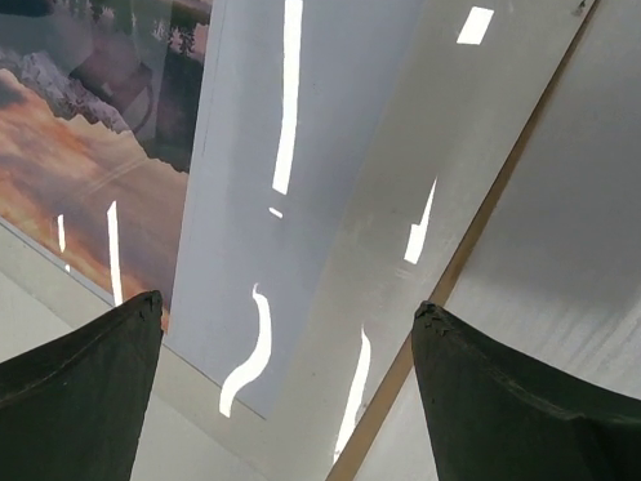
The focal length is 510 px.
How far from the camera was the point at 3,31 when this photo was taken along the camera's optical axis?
22.4 centimetres

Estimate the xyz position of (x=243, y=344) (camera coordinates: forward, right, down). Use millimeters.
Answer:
(227, -35, 47)

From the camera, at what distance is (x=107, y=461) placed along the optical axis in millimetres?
106

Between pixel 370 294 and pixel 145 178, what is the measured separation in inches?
4.33

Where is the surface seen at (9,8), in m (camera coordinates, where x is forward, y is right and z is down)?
(0.215, -0.137, -0.103)

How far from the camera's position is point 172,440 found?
292mm

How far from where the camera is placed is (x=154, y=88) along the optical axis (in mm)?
194

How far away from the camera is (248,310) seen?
21.7 cm

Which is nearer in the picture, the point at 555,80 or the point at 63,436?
the point at 63,436

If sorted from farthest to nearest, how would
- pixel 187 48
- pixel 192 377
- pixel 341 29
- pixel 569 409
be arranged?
1. pixel 192 377
2. pixel 187 48
3. pixel 341 29
4. pixel 569 409

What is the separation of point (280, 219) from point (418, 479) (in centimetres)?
12.1

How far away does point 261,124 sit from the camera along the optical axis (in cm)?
17.7

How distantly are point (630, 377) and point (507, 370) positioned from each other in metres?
0.084

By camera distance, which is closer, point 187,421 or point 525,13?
point 525,13

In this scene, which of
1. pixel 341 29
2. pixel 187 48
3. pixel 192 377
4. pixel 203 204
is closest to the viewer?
pixel 341 29

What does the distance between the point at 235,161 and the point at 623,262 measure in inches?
5.07

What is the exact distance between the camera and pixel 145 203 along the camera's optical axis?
0.222 metres

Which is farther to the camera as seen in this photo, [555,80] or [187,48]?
[187,48]

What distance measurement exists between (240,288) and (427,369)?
0.336 ft

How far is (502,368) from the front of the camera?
0.308ft

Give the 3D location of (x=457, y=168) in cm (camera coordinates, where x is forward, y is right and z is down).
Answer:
(15.1, 4.0, -2.1)

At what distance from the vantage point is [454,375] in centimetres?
11.1

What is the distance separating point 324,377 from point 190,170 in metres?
0.101
